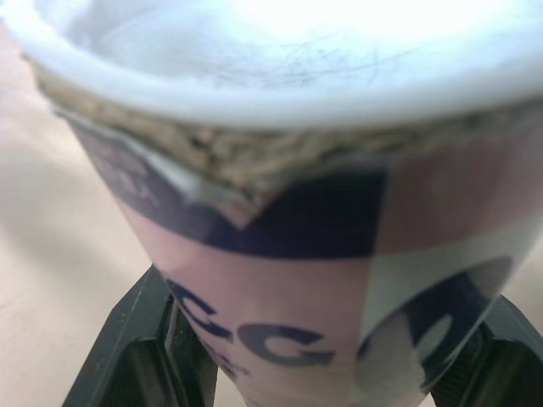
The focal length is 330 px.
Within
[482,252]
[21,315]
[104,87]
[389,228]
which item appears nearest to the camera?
[389,228]

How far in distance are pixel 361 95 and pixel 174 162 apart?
42mm

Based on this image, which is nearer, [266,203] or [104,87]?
[266,203]

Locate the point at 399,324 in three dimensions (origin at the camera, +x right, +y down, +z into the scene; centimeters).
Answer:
(1.7, 1.6, 4.4)

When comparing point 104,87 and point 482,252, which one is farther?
point 104,87

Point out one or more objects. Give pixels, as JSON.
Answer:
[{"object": "tube", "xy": [280, 246]}]

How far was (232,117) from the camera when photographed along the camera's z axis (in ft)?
0.212

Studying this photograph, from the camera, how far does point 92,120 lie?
82mm

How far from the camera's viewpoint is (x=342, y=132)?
0.054 meters

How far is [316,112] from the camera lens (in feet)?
0.202

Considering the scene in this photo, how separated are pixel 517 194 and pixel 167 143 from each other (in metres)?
0.067

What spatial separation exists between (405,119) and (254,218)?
0.037 meters

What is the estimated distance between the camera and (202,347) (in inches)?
2.48

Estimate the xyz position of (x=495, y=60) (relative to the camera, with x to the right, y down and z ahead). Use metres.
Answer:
(0.065, -0.042, 0.094)

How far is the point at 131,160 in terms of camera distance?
0.064 meters

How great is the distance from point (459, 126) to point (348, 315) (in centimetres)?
4.2

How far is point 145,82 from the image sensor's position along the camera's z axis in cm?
8.8

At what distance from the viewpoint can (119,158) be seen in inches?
2.66
